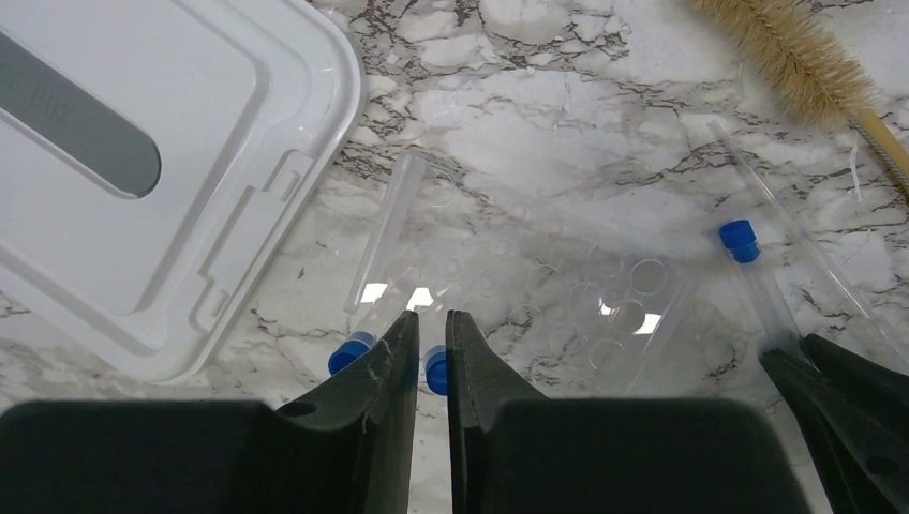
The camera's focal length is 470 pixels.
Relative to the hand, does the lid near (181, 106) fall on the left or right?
left
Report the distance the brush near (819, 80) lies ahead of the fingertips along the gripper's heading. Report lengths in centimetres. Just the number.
8.8
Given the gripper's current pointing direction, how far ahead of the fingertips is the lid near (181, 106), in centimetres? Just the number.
11.1
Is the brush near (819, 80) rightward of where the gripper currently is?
Yes
